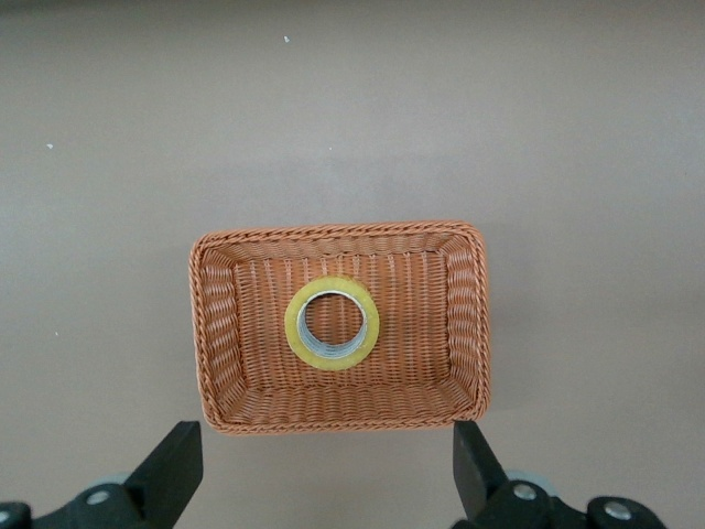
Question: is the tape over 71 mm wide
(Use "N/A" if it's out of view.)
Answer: yes

